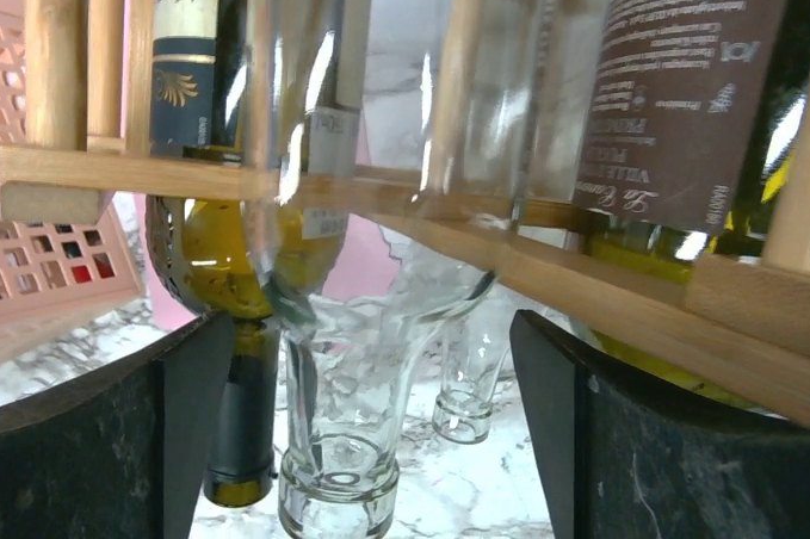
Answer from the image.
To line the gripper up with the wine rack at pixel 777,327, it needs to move 0.054 m right.
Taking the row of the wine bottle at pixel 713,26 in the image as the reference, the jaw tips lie below it.
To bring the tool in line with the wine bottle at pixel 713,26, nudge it right.
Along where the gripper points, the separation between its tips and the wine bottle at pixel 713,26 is 0.021 m.
